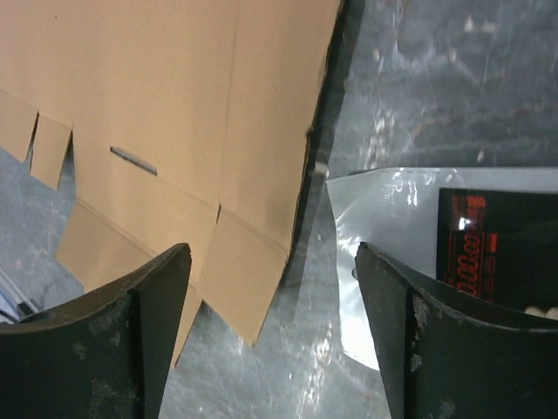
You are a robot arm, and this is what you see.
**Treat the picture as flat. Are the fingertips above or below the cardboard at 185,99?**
below

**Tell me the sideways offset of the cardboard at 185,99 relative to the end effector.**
5.0 cm left

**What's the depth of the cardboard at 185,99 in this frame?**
~19.7 cm

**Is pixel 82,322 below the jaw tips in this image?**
yes

